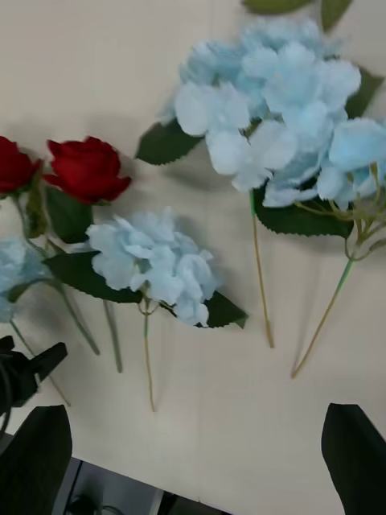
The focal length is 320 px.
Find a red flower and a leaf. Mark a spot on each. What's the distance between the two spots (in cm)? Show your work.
Red flower: at (90, 170), depth ≈ 32.5 cm
Leaf: at (68, 219), depth ≈ 32.5 cm
Gap across the image ≈ 5.5 cm
Depth gap = 32.5 - 32.5 = 0.0 cm
Distance = sqrt(gap across the image^2 + depth gap^2) = sqrt(5.5^2 + 0.0^2) = 5.5 cm
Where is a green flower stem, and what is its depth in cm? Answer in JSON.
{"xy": [108, 310], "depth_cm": 43.2}
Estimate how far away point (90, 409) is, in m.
0.50
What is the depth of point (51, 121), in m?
0.39
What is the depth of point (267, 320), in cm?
35.7
